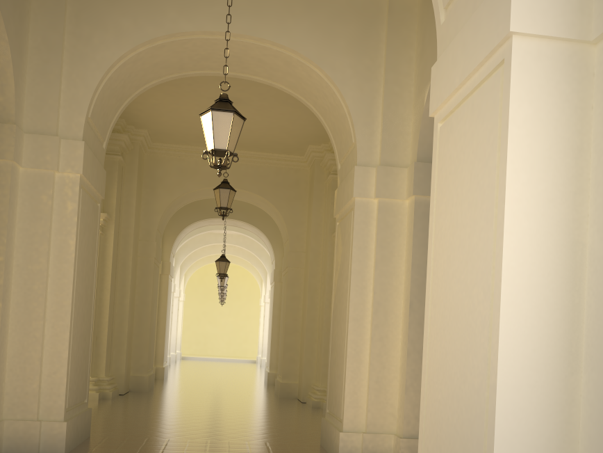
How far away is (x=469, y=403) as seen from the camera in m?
3.95

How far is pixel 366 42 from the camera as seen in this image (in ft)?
28.8

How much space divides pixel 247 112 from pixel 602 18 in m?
10.7

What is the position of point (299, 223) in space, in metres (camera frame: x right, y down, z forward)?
(-0.05, -0.06, 16.94)

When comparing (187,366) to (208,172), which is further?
(187,366)

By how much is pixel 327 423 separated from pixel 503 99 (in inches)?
237

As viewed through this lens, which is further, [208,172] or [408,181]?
[208,172]

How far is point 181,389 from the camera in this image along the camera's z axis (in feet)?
55.6

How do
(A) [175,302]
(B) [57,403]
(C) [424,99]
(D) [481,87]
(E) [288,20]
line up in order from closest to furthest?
(D) [481,87] → (B) [57,403] → (C) [424,99] → (E) [288,20] → (A) [175,302]

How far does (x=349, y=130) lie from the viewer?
8.85m

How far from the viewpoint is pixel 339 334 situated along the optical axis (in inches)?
341

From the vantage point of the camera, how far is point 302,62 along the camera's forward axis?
883cm

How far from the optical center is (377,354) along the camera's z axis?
795 centimetres

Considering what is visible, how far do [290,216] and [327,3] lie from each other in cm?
860

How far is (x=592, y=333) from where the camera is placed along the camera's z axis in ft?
11.9

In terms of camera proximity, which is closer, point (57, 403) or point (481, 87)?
point (481, 87)

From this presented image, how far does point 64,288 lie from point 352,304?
12.3 ft

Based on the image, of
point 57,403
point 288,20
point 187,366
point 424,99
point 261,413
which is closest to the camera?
point 57,403

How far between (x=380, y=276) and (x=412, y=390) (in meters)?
1.55

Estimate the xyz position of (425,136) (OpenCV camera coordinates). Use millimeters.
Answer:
(1608, -1151, 8178)

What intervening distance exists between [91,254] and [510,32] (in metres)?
6.60

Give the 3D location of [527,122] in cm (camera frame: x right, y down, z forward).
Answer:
(140, -63, 391)

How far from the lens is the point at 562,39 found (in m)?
4.02
